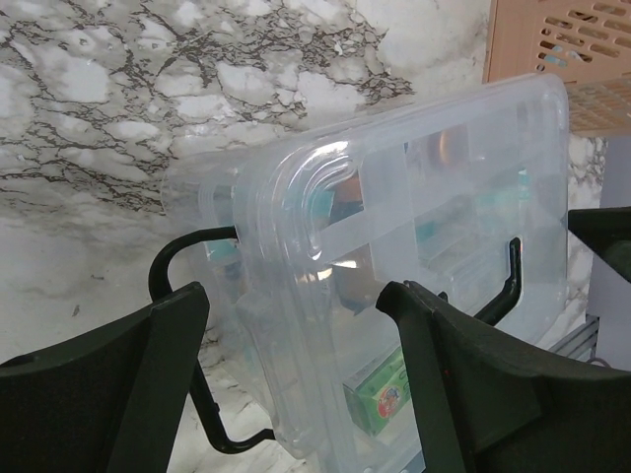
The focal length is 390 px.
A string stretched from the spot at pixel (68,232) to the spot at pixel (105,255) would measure 2.1 cm.
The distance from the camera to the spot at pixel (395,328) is 16.7 cm.
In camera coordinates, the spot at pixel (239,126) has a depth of 24.2 cm.
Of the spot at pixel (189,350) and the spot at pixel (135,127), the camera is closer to the spot at pixel (189,350).
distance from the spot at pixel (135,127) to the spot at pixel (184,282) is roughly 9.3 cm
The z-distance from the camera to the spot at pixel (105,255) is 20.6 cm.
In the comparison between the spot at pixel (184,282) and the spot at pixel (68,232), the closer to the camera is the spot at pixel (68,232).
